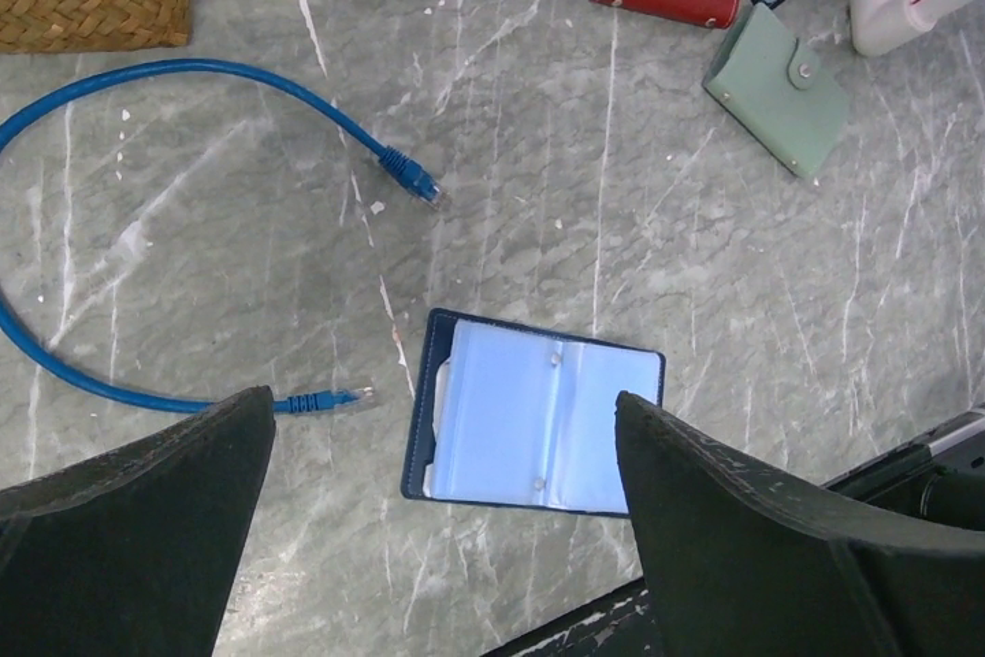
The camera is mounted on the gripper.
Input: Okay, and how long is the green wallet located at (768, 81)?
Options: 0.052m | 0.111m | 0.236m
Output: 0.111m
Input: How far into the scene is the green wallet located at (768, 81), counting from the camera?
Options: 0.714m | 0.403m
Output: 0.403m
